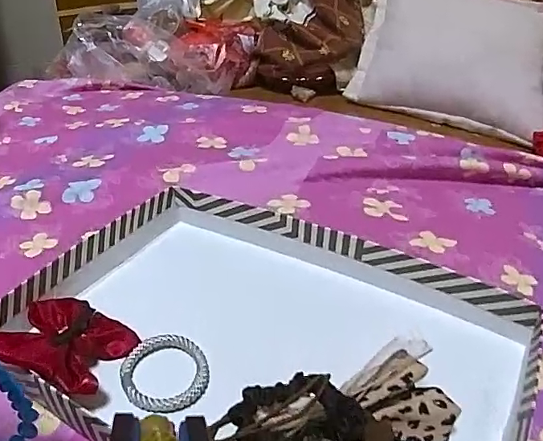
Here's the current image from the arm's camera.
additional distance the surface at (x=66, y=124) beyond the surface at (x=401, y=409) ... 48 centimeters
additional distance the surface at (x=442, y=143) beyond the surface at (x=14, y=279) ... 25 centimeters
additional distance the surface at (x=484, y=118) beyond the surface at (x=184, y=344) ... 51 centimeters
